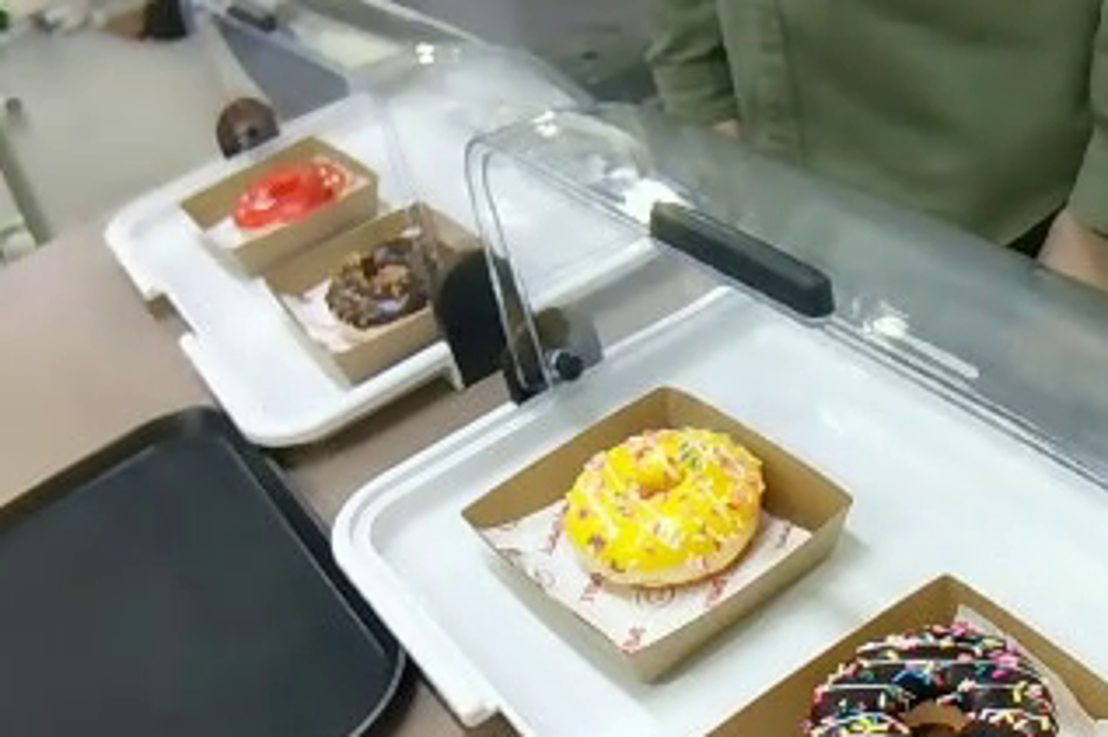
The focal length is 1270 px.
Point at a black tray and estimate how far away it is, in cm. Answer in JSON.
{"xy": [134, 651], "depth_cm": 60.8}
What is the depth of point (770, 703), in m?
0.476
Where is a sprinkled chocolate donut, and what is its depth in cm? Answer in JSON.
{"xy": [934, 728], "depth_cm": 44.0}
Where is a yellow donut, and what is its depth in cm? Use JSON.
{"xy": [662, 504], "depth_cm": 56.8}
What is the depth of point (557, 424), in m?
0.666
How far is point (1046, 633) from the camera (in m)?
0.515
